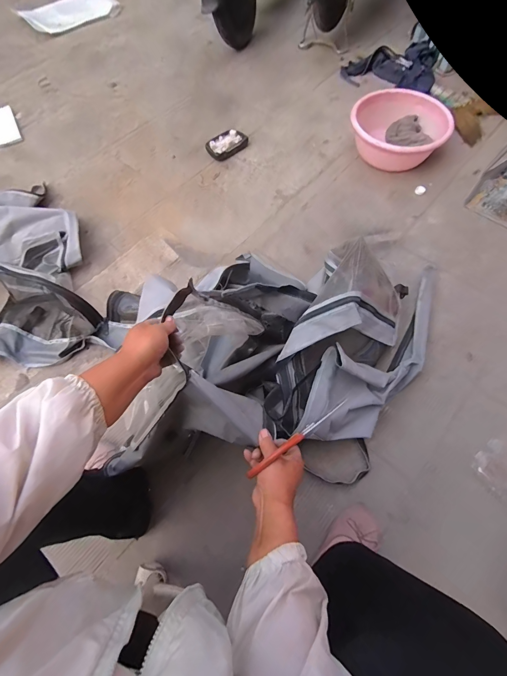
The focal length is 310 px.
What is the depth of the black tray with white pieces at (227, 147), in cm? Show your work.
Edge pixels: (210, 155), (246, 135)
True size ~ 16.7 cm
Apparent size = sqrt((246 - 210)**2 + (155 - 135)**2) = 41 px
Depth = focal length * true size / apparent size = 310 * 16.7 / 41 = 126.3 cm
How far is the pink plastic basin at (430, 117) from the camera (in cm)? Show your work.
Edge pixels: (351, 125), (454, 125)
True size ~ 39.1 cm
Apparent size = 454 - 351 = 103 px
Depth = focal length * true size / apparent size = 310 * 39.1 / 103 = 117.7 cm
